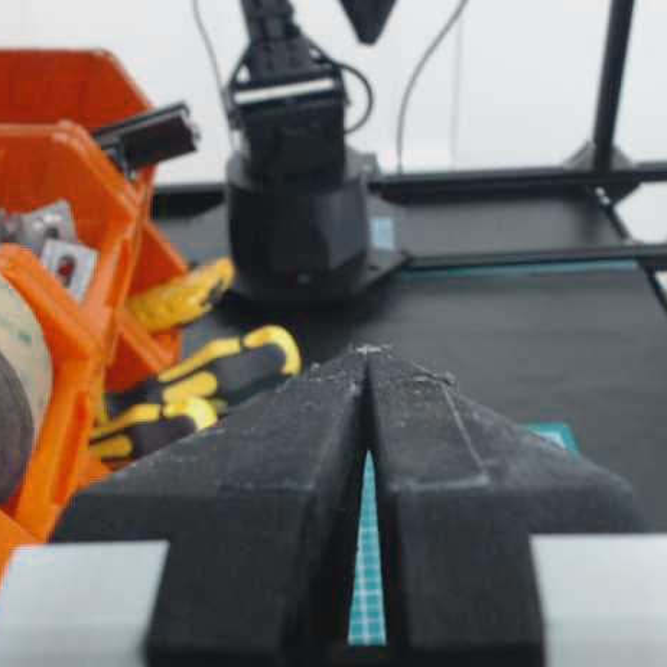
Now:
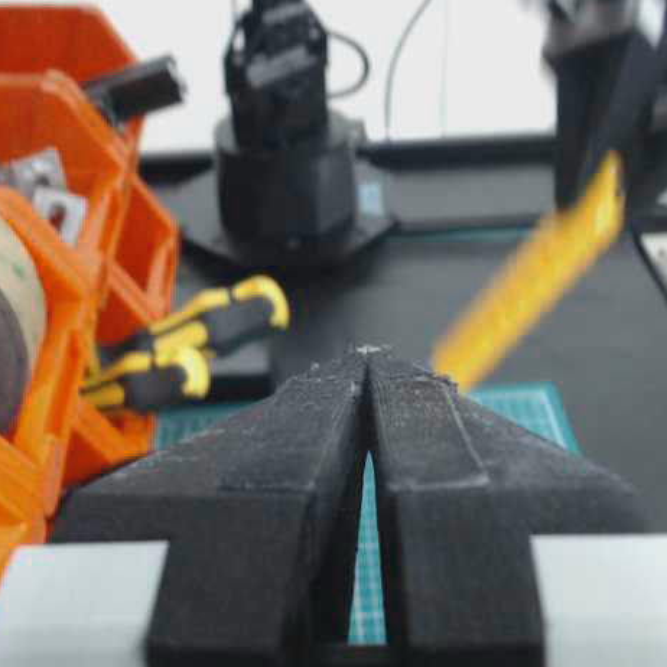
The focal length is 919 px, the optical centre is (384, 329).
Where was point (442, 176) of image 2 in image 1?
[454, 210]
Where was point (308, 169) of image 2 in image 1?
[320, 205]
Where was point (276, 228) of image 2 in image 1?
[287, 264]
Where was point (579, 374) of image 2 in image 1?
[593, 416]
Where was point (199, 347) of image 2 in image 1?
[209, 396]
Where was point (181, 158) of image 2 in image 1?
[192, 189]
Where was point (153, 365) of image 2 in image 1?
[162, 416]
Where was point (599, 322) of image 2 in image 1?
[613, 362]
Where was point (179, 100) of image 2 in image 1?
[192, 148]
